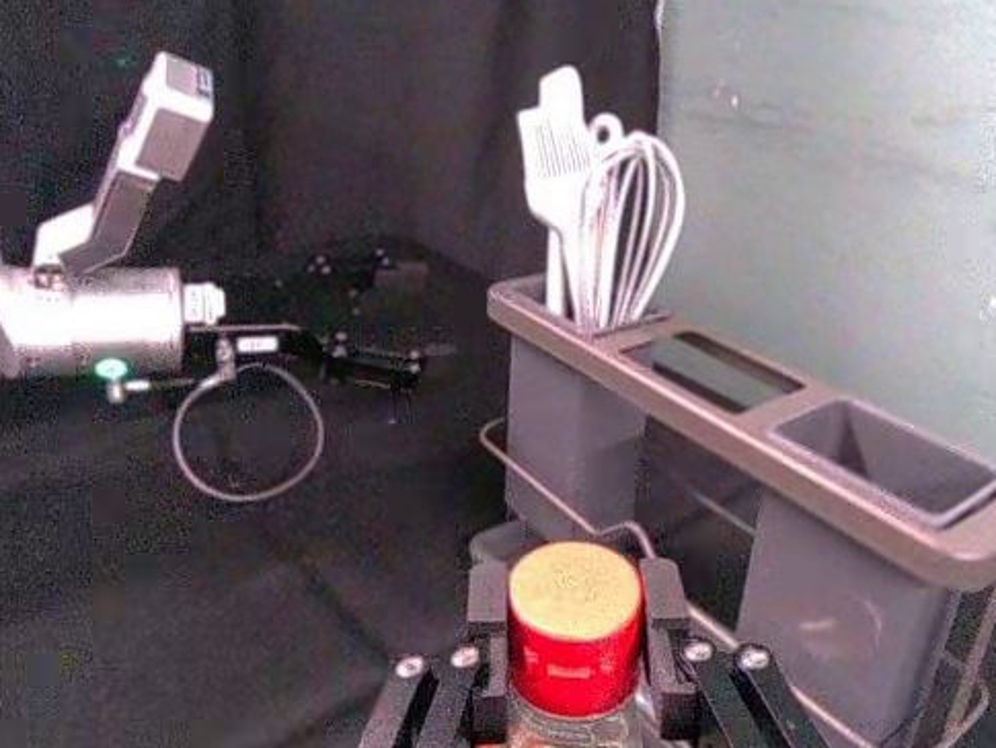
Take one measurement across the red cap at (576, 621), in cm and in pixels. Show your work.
True size ≈ 2.6 cm
Edge pixels: (576, 543), (576, 716)
Apparent size = 716 - 543 = 173 px
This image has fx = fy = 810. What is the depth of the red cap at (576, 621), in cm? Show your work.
Distance from the camera = focal length · true size / apparent size = 810 · 2.6 / 173 = 12.2 cm
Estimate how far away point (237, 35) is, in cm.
78.6
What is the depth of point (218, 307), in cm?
44.6
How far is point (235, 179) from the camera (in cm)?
83.2
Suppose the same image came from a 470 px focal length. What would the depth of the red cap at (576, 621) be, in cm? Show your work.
Distance from the camera = focal length · true size / apparent size = 470 · 2.6 / 173 = 7.1 cm
